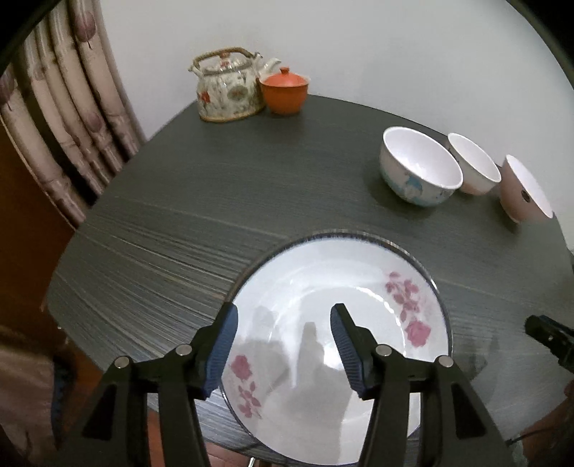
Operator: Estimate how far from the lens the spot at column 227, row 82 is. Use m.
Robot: 0.279
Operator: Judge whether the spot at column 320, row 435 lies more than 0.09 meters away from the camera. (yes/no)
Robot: Yes
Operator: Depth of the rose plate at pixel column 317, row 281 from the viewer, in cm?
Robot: 17.6
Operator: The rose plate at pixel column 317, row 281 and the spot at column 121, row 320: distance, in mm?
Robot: 200
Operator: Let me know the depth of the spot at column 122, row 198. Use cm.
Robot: 25.5
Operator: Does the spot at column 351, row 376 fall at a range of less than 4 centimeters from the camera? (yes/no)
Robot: No
